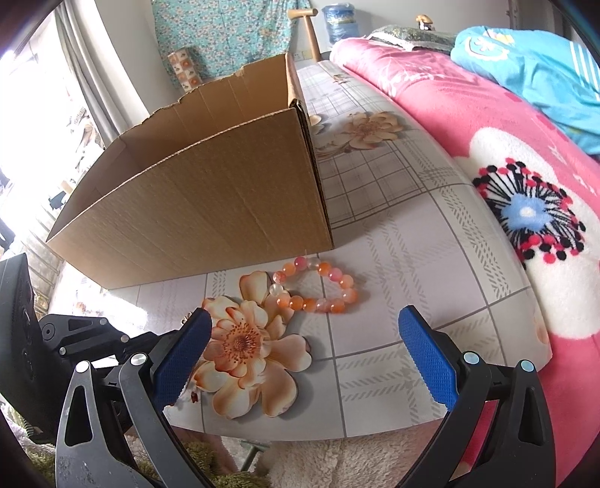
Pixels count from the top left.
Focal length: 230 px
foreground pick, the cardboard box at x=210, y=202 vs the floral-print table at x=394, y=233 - the cardboard box
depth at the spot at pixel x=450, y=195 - 15.2 centimetres
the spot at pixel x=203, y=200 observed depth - 11.7 centimetres
